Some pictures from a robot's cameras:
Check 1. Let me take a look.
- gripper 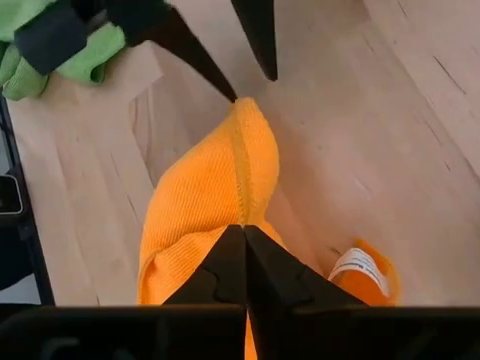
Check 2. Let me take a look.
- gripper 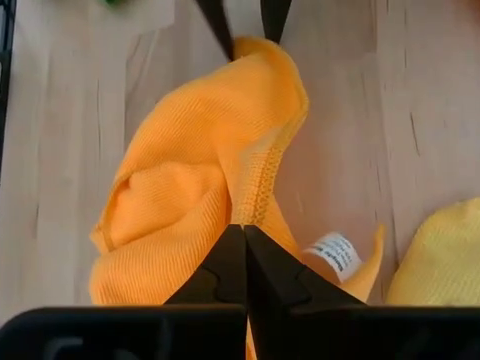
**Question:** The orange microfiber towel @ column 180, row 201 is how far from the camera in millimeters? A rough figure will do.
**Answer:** 215 mm.

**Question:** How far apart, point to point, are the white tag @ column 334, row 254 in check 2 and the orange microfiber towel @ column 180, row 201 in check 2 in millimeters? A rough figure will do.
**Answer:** 104 mm.

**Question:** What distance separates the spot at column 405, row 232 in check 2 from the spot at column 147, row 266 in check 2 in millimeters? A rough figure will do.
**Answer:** 147 mm.

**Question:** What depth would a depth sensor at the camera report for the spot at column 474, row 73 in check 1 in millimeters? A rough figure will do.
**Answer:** 175 mm.

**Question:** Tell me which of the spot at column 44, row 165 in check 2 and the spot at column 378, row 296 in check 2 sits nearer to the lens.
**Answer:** The spot at column 378, row 296 in check 2.

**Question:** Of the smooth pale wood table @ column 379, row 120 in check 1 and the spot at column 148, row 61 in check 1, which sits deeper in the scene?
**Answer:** The spot at column 148, row 61 in check 1.

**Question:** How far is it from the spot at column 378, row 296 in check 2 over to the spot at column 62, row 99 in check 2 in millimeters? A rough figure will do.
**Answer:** 294 mm.

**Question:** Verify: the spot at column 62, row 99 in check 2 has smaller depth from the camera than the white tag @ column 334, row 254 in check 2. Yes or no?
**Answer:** No.

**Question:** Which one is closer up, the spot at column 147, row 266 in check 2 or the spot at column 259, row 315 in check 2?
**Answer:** The spot at column 259, row 315 in check 2.

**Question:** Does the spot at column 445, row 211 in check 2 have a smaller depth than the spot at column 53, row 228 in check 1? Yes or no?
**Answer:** Yes.

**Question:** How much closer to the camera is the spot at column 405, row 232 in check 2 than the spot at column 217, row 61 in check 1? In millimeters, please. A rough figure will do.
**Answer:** 59 mm.

